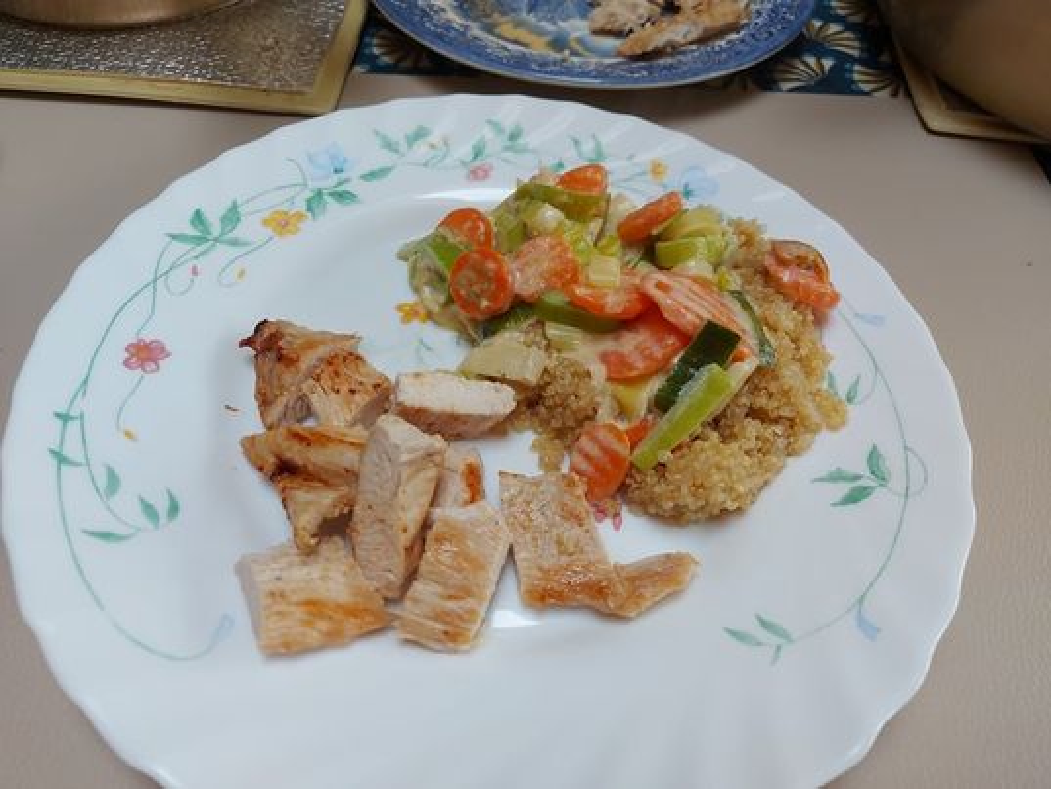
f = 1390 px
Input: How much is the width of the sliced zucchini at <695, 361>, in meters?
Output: roughly 0.012m
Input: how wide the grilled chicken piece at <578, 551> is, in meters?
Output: I'd estimate 0.027m.
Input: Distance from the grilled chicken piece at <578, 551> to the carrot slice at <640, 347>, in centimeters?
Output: approx 7.2cm
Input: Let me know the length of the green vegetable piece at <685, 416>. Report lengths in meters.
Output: Somewhere around 0.037m.
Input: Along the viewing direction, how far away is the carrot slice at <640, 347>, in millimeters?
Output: Its depth is about 413mm.
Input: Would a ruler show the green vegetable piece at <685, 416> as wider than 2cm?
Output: No
